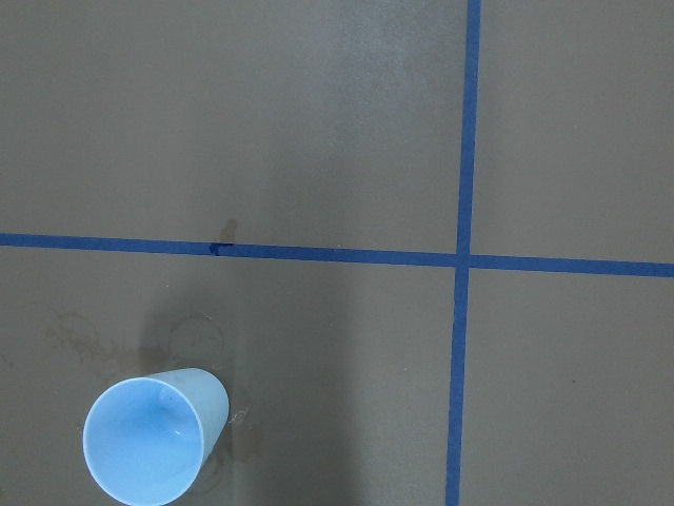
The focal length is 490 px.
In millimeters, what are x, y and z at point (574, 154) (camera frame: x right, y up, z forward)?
(175, 71, 357)

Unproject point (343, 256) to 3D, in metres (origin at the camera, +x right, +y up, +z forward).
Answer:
(0.005, -0.004, 0.369)

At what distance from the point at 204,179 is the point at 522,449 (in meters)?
0.313

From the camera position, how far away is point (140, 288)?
1.251 feet

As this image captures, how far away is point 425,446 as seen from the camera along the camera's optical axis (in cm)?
35.9

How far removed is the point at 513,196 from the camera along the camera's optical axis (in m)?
0.360

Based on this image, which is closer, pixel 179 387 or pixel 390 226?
pixel 179 387

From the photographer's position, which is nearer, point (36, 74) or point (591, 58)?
point (591, 58)

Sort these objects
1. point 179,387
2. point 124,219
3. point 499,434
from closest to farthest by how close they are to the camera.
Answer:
point 179,387 < point 499,434 < point 124,219

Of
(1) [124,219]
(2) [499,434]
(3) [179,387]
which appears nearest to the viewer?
(3) [179,387]

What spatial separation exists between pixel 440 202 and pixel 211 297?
0.623ft

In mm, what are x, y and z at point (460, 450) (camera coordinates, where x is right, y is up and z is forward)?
(91, -147, 357)

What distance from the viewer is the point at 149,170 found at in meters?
0.384

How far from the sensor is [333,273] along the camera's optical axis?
0.369m

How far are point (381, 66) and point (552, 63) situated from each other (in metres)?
0.126

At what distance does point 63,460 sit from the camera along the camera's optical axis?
38.3 centimetres

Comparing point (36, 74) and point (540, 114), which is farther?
point (36, 74)

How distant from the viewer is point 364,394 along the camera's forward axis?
1.195 feet

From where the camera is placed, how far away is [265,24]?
38.0 centimetres

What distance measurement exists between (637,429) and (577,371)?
58 mm

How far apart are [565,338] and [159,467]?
0.298 metres

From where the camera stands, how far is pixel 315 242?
371mm

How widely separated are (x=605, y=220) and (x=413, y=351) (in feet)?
0.556
